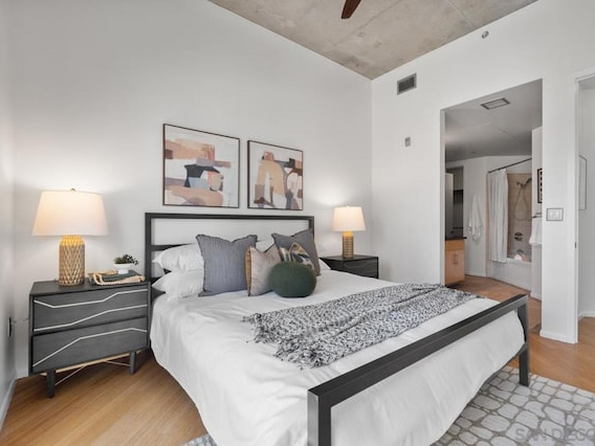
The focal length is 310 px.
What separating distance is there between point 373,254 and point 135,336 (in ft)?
10.6

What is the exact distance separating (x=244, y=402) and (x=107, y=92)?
252 centimetres

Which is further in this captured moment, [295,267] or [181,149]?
[181,149]

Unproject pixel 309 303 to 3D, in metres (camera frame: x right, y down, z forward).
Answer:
(0.08, 0.53, 2.02)

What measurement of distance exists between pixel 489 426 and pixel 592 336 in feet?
7.01

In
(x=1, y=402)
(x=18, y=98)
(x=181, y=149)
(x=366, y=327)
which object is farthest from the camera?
(x=181, y=149)

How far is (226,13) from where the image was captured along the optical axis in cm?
310

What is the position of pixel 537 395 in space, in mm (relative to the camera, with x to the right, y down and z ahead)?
(1489, 1066, 1864)

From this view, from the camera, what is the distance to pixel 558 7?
9.03 ft

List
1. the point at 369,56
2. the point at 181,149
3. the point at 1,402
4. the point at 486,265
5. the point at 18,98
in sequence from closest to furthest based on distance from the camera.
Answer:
the point at 1,402, the point at 18,98, the point at 181,149, the point at 369,56, the point at 486,265

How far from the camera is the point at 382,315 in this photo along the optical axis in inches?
63.7

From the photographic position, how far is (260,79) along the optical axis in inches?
131

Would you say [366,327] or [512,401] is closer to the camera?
[366,327]

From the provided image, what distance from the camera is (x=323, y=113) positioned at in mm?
3912

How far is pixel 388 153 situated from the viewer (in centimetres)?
428

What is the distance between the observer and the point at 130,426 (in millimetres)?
1675

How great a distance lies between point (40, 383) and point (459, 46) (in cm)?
494

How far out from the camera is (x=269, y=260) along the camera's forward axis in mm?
2345

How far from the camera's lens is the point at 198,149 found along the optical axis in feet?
9.45

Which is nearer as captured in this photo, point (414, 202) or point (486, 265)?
point (414, 202)

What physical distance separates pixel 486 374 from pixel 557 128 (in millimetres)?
2520

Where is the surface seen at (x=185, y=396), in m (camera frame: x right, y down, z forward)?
(-0.70, 1.09, 1.96)

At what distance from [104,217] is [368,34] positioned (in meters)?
3.19
